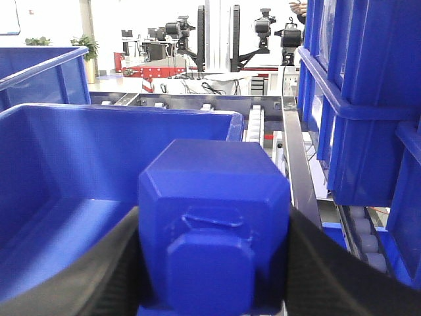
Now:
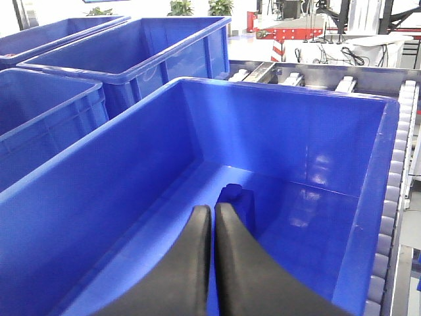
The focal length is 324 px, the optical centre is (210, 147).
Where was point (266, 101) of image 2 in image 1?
[124, 123]
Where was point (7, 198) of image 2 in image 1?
out of view
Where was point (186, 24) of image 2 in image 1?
[35, 53]
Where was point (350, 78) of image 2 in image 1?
[209, 105]
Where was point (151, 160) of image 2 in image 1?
out of view
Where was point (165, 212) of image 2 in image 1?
[11, 264]
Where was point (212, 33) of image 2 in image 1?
[66, 63]
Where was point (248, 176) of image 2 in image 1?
[115, 206]
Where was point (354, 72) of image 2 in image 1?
[211, 100]
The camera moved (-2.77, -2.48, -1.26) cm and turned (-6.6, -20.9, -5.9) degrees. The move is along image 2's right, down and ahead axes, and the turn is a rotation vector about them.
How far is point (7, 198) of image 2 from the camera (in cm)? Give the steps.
Match in image 1: out of view, so can't triangulate
Depth by eye ≈ 34.1 cm
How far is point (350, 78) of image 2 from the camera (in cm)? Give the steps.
Match in image 1: (209, 105)
Lens distortion: small
With the camera's turn undone = (209, 105) rotated by (6.6, 20.9, 5.9) degrees = (341, 68)
Parallax in y = 68 - 78 = -10 px
Pixels from centre = 68 - 147 = -79 px
Depth = (focal length · move down - pixels from centre · move ahead) / parallax = (324 · (-2.48) - (-79) · (-1.26)) / (-10) = (-803.52 - 99.54) / (-10) = -903.06 / (-10) = 90.3 cm
